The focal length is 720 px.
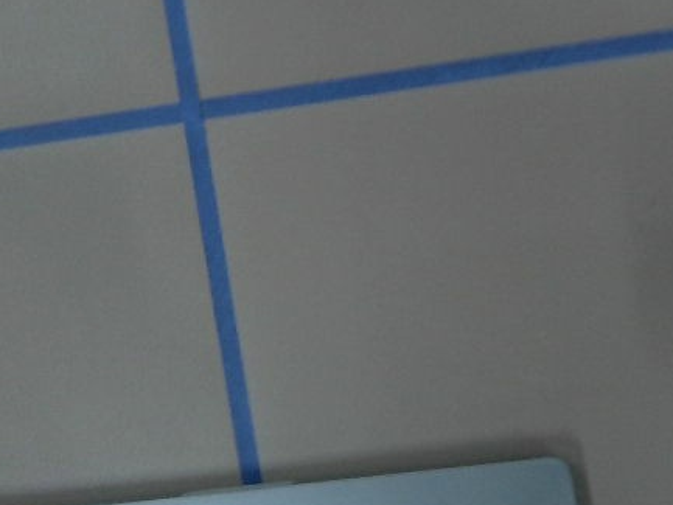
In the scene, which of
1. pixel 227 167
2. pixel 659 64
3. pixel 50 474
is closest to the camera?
pixel 659 64

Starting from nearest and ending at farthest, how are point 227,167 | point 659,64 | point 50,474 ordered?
point 659,64 → point 227,167 → point 50,474

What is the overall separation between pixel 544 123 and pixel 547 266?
6.5 cm

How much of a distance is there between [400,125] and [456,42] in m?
0.045

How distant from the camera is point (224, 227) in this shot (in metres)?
0.345

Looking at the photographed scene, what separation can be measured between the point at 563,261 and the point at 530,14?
0.368ft

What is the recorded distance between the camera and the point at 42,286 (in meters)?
0.363

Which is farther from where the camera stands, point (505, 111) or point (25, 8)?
point (25, 8)

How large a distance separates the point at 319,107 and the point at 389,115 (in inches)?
1.29

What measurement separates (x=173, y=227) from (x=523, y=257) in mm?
165

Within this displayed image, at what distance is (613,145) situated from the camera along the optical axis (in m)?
0.312

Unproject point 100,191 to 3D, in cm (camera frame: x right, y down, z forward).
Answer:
(-11.2, -2.9, 35.4)

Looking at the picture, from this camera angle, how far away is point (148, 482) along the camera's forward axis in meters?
0.361

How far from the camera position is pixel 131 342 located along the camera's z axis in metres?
0.358

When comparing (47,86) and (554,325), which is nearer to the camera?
(554,325)

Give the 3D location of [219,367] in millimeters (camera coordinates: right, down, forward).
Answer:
(-55, 55, 351)

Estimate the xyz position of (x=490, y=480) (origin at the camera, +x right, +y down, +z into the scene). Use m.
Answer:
(0.069, 0.103, 0.322)

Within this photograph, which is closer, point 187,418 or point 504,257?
point 504,257

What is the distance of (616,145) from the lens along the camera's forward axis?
312mm

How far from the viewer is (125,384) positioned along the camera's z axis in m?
0.360

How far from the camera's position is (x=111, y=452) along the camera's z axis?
0.363m

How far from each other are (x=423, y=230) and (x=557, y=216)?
0.061 m

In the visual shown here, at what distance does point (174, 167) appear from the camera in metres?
0.347
